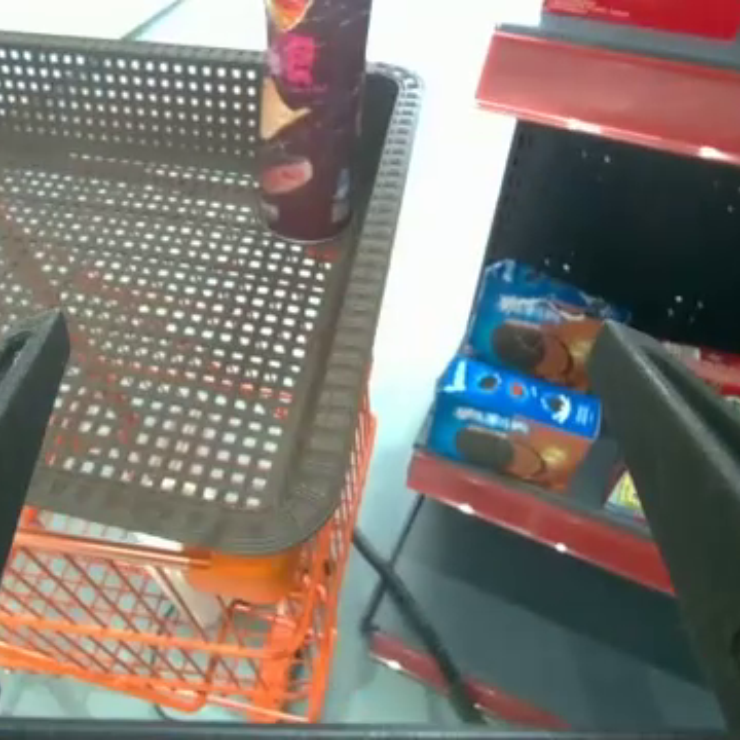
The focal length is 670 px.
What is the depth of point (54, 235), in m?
0.471
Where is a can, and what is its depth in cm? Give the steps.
Position in the image: (313, 79)
Edge pixels: (259, 117), (358, 122)
Span in the image = √((358 - 259)² + (122 - 117)²) = 99 px
True span ≈ 5.7 cm
Distance from the camera = focal length × true span / span in the image = 670 × 5.7 / 99 = 38.6 cm
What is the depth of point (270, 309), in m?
0.415
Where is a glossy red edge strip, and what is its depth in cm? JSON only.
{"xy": [560, 527], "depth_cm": 65.6}
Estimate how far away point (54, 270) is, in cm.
44.9
